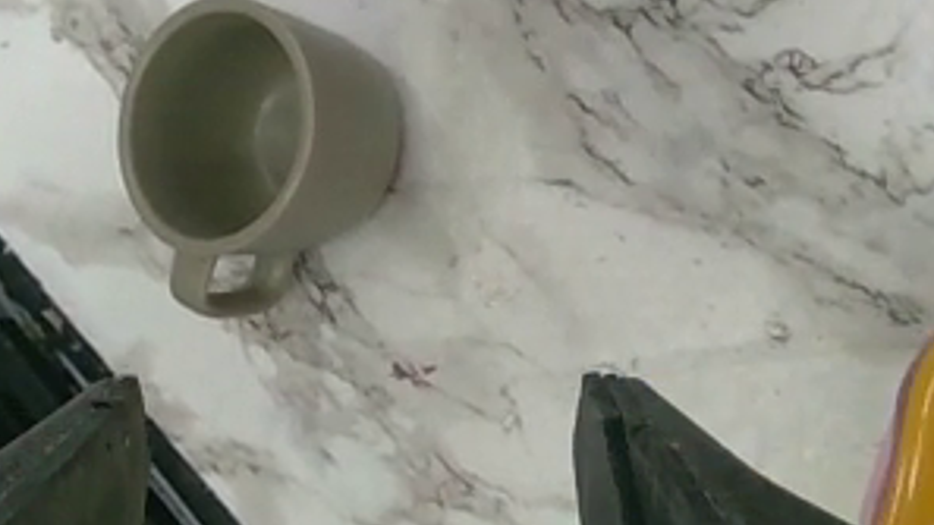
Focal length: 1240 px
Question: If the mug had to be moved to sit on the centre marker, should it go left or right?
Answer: right

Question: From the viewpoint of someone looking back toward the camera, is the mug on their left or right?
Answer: right

